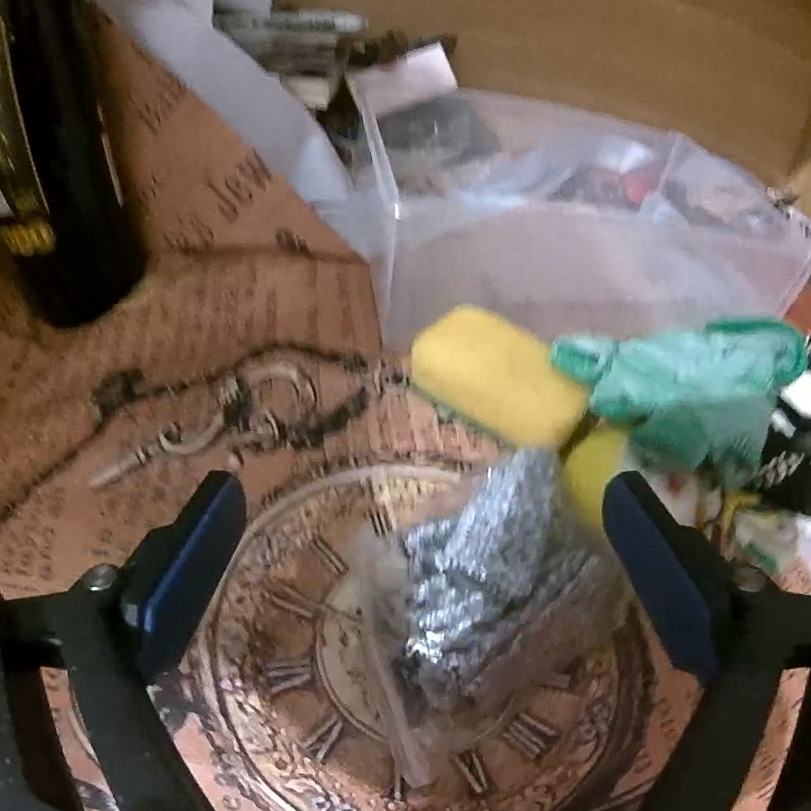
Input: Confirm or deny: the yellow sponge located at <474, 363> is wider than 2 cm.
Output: yep
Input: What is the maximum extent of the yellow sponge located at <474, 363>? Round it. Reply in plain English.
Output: That's around 6 cm.
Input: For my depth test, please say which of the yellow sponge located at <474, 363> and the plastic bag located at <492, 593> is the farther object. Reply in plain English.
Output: The yellow sponge.
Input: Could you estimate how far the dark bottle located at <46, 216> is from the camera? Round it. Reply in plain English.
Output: It's 17 cm away.
